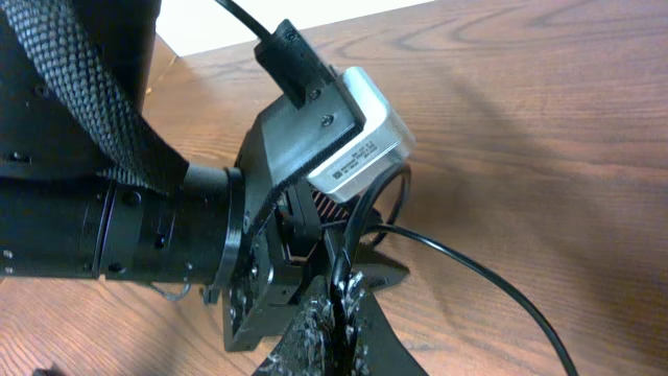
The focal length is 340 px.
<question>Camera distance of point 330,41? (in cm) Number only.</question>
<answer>64.8</answer>
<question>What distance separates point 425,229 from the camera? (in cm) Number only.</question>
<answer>35.7</answer>
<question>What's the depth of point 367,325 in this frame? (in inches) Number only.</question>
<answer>2.7</answer>
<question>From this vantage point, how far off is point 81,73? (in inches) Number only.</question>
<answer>3.4</answer>
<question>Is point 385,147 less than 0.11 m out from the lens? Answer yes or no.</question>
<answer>No</answer>
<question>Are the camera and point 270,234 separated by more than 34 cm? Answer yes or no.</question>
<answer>No</answer>
